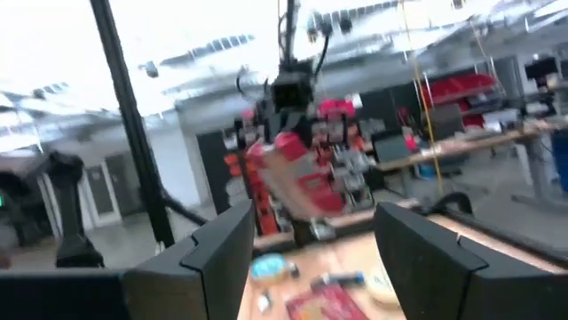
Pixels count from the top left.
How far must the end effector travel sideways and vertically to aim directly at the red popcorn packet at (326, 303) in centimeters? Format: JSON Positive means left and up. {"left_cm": -5.4, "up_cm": -32.0}
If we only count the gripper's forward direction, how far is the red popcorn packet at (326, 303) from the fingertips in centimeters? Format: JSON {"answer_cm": 25.5}
